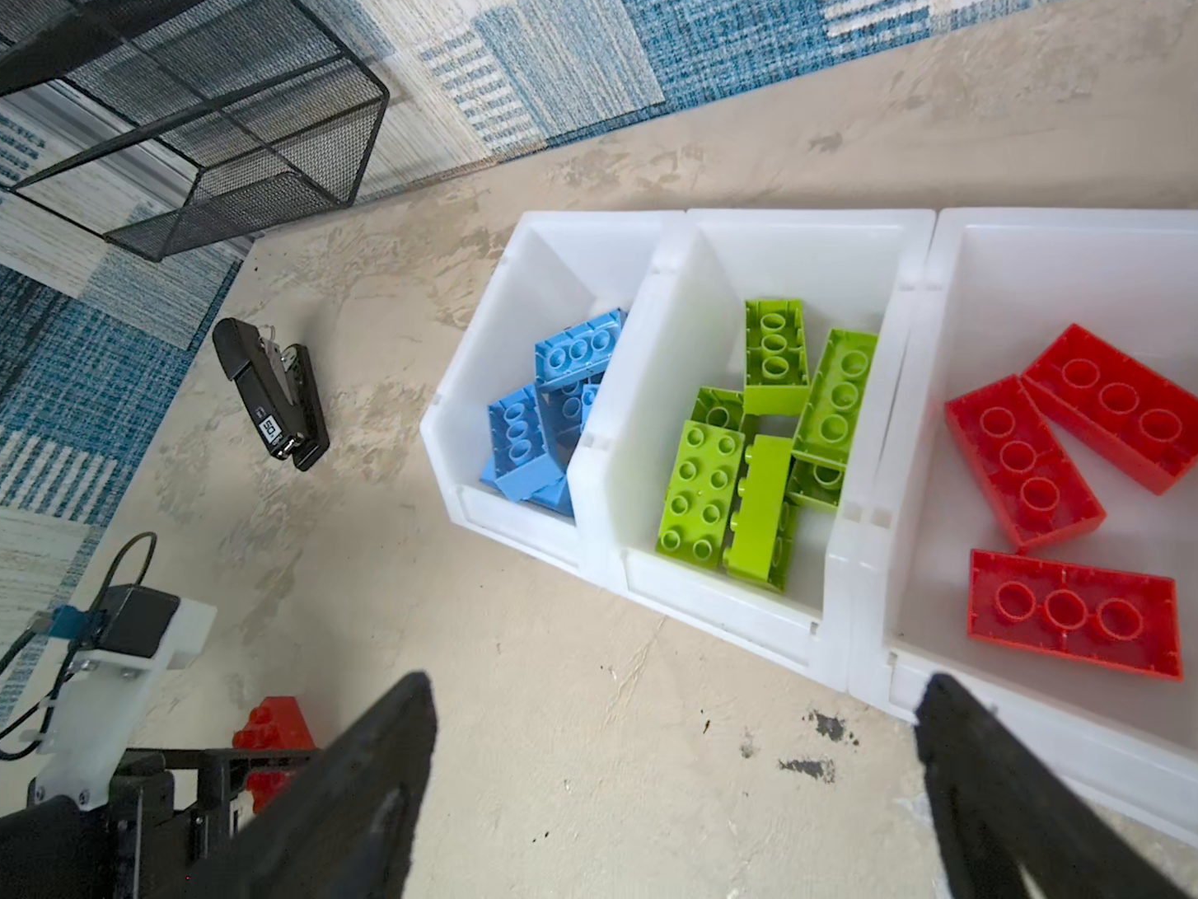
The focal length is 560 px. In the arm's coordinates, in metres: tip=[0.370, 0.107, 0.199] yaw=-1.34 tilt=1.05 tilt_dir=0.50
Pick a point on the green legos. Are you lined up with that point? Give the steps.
Green legos: at (699, 483)
Going straight down, the gripper lands at: (849, 731)
Offset right in the picture ≈ -0.049 m
Offset up in the picture ≈ 0.100 m
Picture right, in the arm's axes = (cos(yaw), sin(yaw)) = (cos(-1.34), sin(-1.34)) = (0.229, -0.973)
Picture up, in the arm's axes = (-sin(yaw), cos(yaw)) = (0.973, 0.229)
Move = offset right * picture right + offset up * picture up = -0.049 * (0.229, -0.973) + 0.100 * (0.973, 0.229) = (0.086, 0.071) m
New position = tip + move = (0.370, 0.107) + (0.086, 0.071) = (0.456, 0.178) m
Distance to move = sqrt(0.086^2 + 0.071^2) = 0.112 m
Lined up (within 0.02 m)? 0.112 >= 0.02, so no
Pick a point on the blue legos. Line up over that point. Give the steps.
Blue legos: at (520, 432)
Going straight down, the gripper lands at: (849, 731)
Offset right in the picture ≈ -0.153 m
Offset up in the picture ≈ 0.143 m
Picture right, in the arm's axes = (cos(yaw), sin(yaw)) = (cos(-1.34), sin(-1.34)) = (0.229, -0.973)
Picture up, in the arm's axes = (-sin(yaw), cos(yaw)) = (0.973, 0.229)
Move = offset right * picture right + offset up * picture up = -0.153 * (0.229, -0.973) + 0.143 * (0.973, 0.229) = (0.104, 0.182) m
New position = tip + move = (0.370, 0.107) + (0.104, 0.182) = (0.474, 0.289) m
Distance to move = sqrt(0.104^2 + 0.182^2) = 0.210 m
Lined up to begin with (within 0.02 m)? 0.210 >= 0.02, so no
